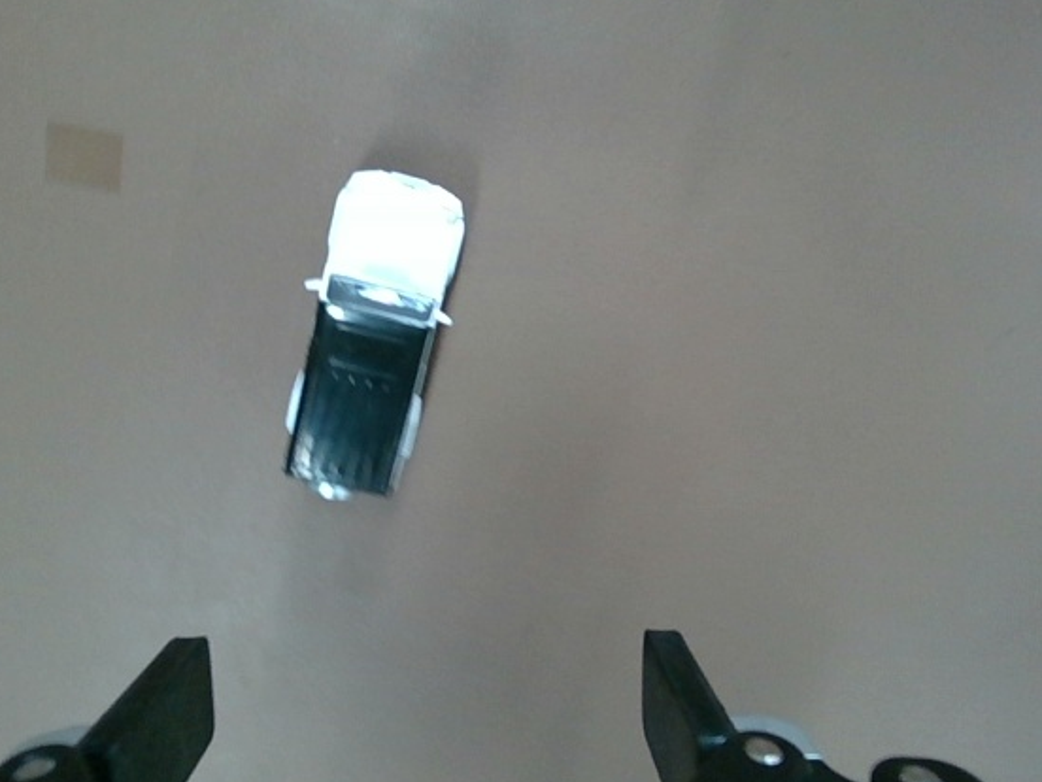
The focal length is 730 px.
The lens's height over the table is 12.5 inches.
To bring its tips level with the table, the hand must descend 6.9 inches.
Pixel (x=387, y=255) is 1.1 inches above the table.
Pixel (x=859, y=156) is 0.0 inches above the table.
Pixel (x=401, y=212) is 0.9 inches above the table.
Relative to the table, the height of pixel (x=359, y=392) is 1.5 inches.
